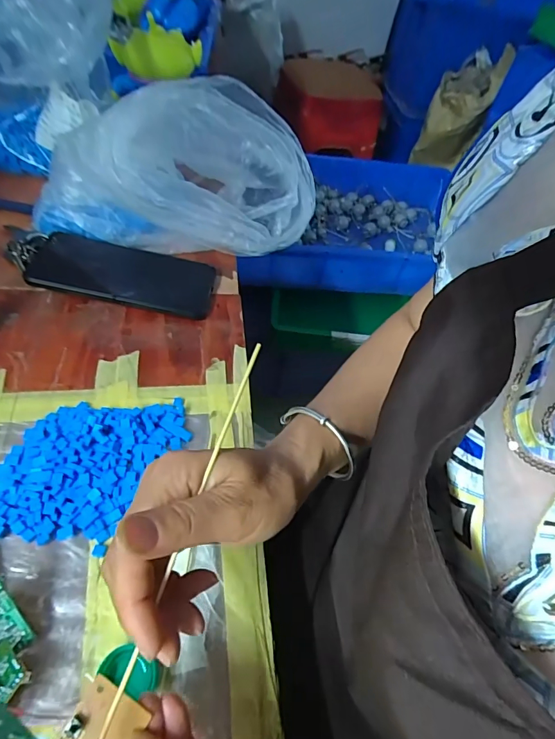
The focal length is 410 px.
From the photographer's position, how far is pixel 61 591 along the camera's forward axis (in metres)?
0.263

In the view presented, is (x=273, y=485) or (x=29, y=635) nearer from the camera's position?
(x=273, y=485)

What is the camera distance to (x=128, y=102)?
0.376 metres

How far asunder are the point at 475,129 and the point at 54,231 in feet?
6.241

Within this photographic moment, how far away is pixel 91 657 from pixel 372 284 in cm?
88.8

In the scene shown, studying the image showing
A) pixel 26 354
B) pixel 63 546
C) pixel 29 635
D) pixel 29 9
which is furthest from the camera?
pixel 29 9

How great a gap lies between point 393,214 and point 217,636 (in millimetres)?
1172

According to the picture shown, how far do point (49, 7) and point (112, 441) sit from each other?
47.7 cm

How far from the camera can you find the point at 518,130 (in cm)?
20.1

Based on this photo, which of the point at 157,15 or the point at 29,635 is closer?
the point at 29,635

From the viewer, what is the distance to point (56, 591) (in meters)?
0.263

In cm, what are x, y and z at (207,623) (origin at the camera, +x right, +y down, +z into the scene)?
(-4.4, 16.1, 26.1)

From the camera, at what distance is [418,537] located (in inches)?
5.59

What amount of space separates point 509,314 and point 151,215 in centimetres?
34.9

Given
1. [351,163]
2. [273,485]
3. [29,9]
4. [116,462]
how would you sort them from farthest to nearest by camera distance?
[351,163] → [29,9] → [116,462] → [273,485]

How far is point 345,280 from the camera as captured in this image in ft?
3.149

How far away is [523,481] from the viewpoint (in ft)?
0.581

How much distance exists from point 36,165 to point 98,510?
0.488m

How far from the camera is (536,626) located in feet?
0.520

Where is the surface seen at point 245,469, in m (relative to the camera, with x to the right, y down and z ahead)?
(-0.016, 0.049, 0.203)

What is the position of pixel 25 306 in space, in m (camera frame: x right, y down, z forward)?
(-0.251, -0.062, 0.410)

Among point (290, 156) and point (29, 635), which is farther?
point (290, 156)

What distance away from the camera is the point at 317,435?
259 mm
